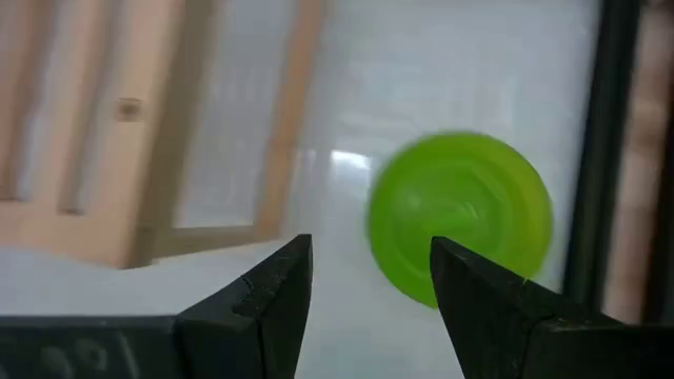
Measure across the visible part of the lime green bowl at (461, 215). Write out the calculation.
Actual size ≈ 13.7 cm
Opposite edges: (370, 241), (544, 187)
Apparent size = √((544 - 370)² + (241 - 187)²) = 182 px
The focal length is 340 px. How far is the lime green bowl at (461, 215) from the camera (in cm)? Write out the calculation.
Distance from the camera = focal length × actual size / apparent size = 340 × 13.7 / 182 = 25.6 cm
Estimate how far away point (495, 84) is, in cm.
27.6
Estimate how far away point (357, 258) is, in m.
0.278
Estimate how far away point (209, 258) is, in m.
0.296
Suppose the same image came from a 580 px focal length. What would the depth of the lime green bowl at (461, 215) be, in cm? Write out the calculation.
Distance from the camera = focal length × actual size / apparent size = 580 × 13.7 / 182 = 43.7 cm
